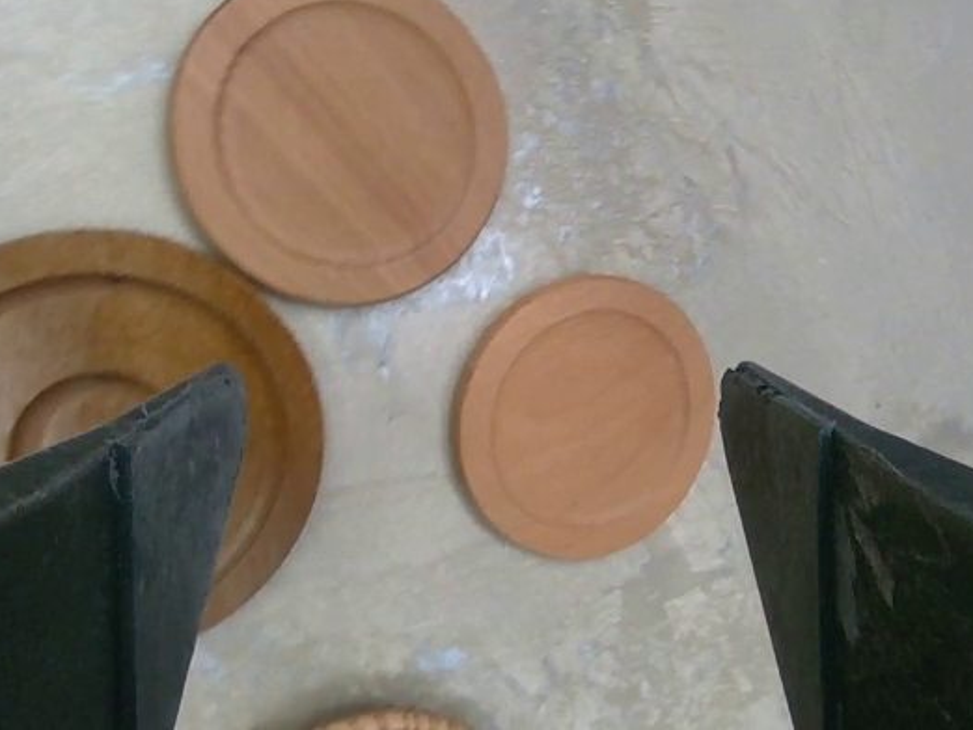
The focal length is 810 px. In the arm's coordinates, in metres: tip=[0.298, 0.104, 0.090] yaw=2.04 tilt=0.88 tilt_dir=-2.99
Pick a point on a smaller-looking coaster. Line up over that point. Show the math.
Smaller-looking coaster: at (588, 393)
Where the gripper would land: (376, 330)
Offset right in the picture ≈ 0.066 m
Offset up in the picture ≈ -0.022 m
Picture right, in the arm's axes = (cos(yaw), sin(yaw)) = (cos(2.04), sin(2.04)) = (-0.452, 0.892)
Picture up, in the arm's axes = (-sin(yaw), cos(yaw)) = (-0.892, -0.452)
Move = offset right · picture right + offset up · picture up = 0.066 · (-0.452, 0.892) + (-0.022) · (-0.892, -0.452) = (-0.010, 0.069) m
Goal = tip + move = (0.298, 0.104) + (-0.010, 0.069) = (0.288, 0.173) m
Distance to move = √((-0.010)² + 0.069²) = 0.070 m
Lined up already (within 0.02 m)? 0.070 ≥ 0.02, so no
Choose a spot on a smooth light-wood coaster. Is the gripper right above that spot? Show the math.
Smooth light-wood coaster: at (334, 105)
Where the gripper would land: (376, 330)
Offset right in the picture ≈ -0.013 m
Offset up in the picture ≈ 0.061 m
Picture right, in the arm's axes = (cos(yaw), sin(yaw)) = (cos(2.04), sin(2.04)) = (-0.452, 0.892)
Picture up, in the arm's axes = (-sin(yaw), cos(yaw)) = (-0.892, -0.452)
Move = offset right · picture right + offset up · picture up = -0.013 · (-0.452, 0.892) + 0.061 · (-0.892, -0.452) = (-0.049, -0.039) m
Goal = tip + move = (0.298, 0.104) + (-0.049, -0.039) = (0.249, 0.065) m
Distance to move = √((-0.049)² + (-0.039)²) = 0.063 m
Lined up (within 0.02 m)? 0.063 ≥ 0.02, so no
